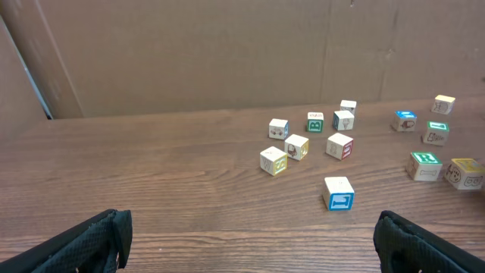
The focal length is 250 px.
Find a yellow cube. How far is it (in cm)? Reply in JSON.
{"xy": [463, 174], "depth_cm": 32.4}
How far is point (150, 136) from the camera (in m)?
0.53
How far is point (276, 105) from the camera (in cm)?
64.0
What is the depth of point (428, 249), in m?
0.07
